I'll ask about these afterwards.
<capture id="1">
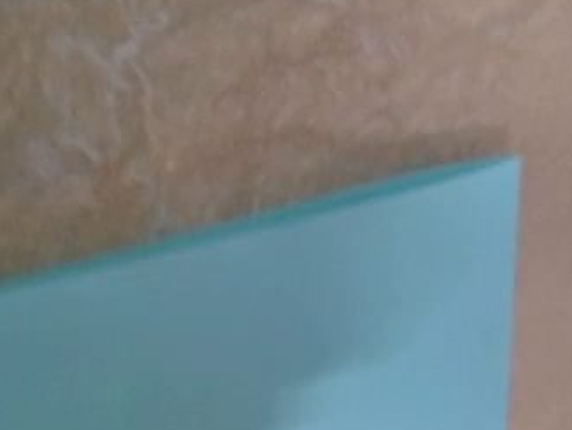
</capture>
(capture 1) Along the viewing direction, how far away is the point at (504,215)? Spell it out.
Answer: Thirteen centimetres.
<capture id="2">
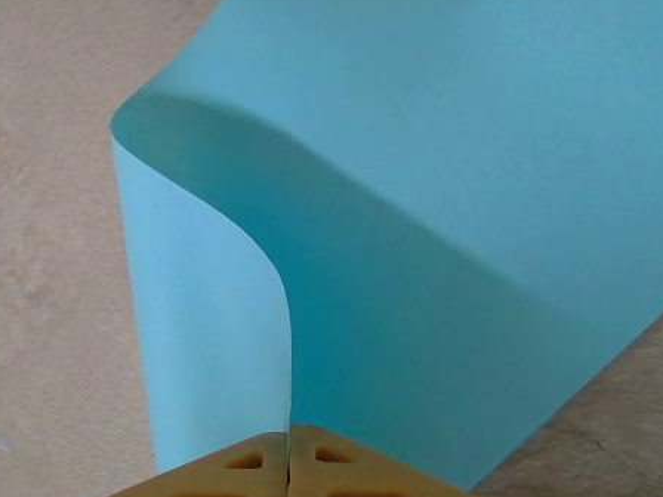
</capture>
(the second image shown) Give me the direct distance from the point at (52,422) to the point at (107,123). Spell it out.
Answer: Eight centimetres.
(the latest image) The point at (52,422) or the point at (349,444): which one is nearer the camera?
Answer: The point at (349,444).
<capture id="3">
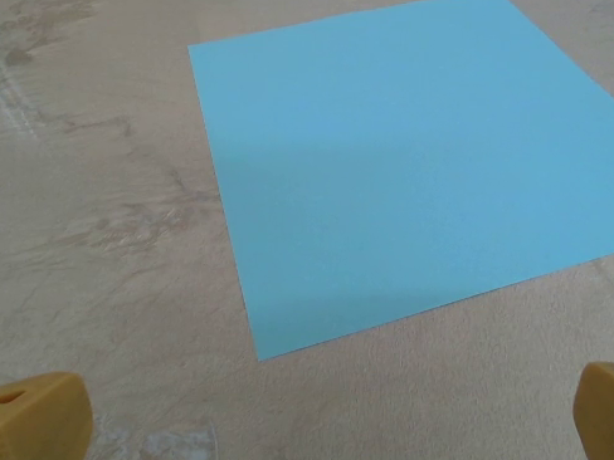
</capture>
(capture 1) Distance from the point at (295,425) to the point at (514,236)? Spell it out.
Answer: Six centimetres.
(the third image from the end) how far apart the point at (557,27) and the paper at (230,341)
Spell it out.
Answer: Eight centimetres.
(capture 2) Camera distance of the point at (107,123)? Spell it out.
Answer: Fourteen centimetres.
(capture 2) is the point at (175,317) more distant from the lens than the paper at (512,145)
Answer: Yes.
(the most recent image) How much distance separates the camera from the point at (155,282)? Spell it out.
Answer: Nineteen centimetres.
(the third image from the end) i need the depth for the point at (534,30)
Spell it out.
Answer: Twelve centimetres.
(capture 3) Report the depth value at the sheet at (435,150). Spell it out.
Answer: Twenty-two centimetres.
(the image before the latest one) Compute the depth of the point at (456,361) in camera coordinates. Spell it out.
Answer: Ten centimetres.
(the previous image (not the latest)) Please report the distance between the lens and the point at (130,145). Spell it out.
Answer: Thirteen centimetres.
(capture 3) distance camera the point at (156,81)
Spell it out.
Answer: Twenty-six centimetres.
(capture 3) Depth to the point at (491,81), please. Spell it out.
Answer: Twenty-five centimetres.
